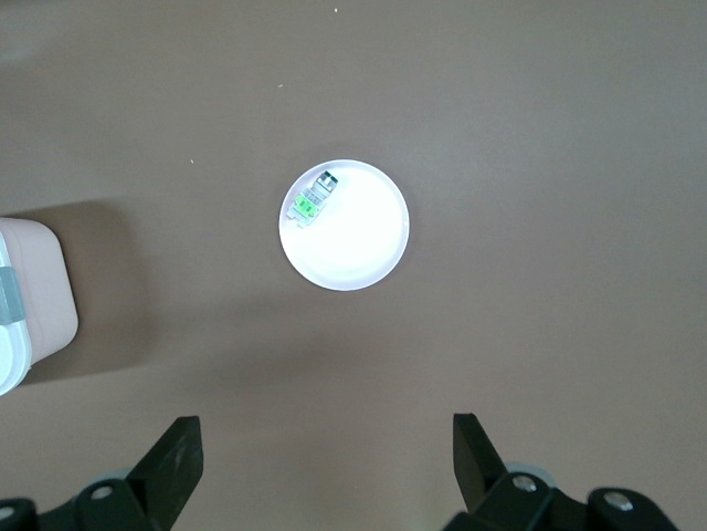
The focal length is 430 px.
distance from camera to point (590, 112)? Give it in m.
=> ~0.599 m
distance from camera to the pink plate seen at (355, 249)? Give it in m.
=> ~0.623 m
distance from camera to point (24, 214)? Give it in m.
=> ~0.628 m
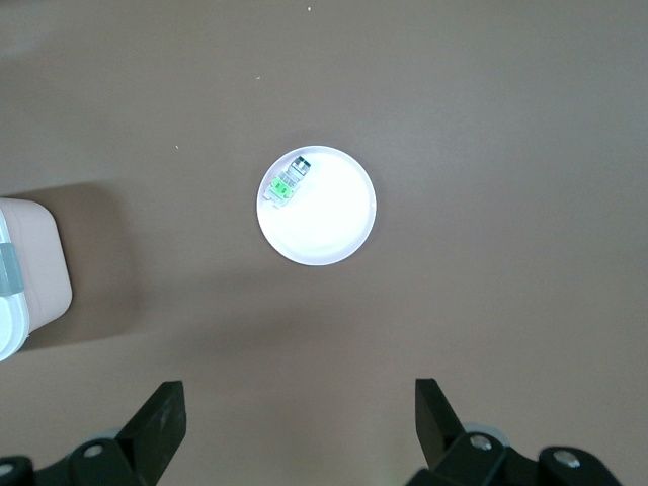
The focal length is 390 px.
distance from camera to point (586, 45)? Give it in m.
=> ~0.589 m
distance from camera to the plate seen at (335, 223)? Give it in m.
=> ~0.621 m
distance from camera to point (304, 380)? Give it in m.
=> ~0.654 m
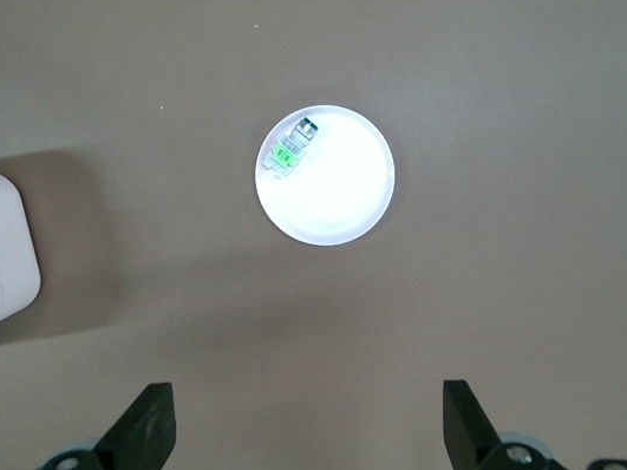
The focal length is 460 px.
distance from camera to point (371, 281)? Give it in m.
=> ~0.635 m
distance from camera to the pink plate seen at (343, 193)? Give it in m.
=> ~0.617 m
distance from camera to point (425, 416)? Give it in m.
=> ~0.656 m
